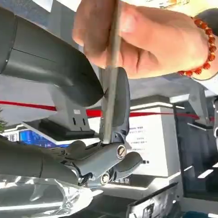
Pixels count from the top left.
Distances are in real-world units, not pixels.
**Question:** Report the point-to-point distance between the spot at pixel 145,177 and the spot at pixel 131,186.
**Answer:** 53 cm

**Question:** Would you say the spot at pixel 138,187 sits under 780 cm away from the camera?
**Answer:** yes

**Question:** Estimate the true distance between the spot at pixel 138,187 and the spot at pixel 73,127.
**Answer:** 493 cm

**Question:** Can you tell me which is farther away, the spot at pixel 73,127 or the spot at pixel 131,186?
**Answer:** the spot at pixel 131,186

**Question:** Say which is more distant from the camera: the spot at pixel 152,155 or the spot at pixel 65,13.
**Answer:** the spot at pixel 152,155

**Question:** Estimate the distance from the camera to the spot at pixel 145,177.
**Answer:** 544 cm

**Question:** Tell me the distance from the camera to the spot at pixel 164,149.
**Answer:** 525 cm

